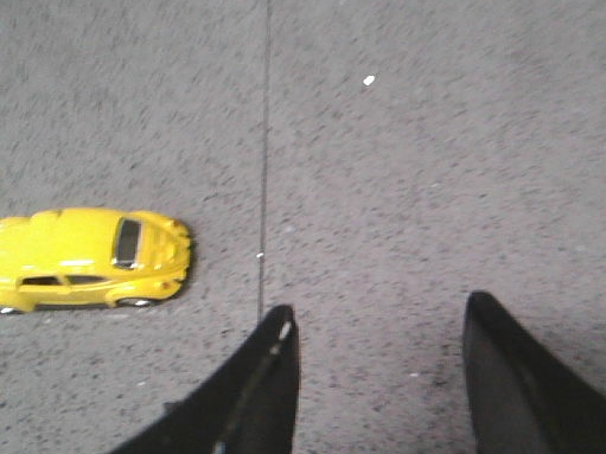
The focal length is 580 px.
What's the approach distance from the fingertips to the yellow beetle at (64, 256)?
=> Approx. 143 millimeters
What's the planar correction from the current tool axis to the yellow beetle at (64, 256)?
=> Left 147 millimeters and down 56 millimeters
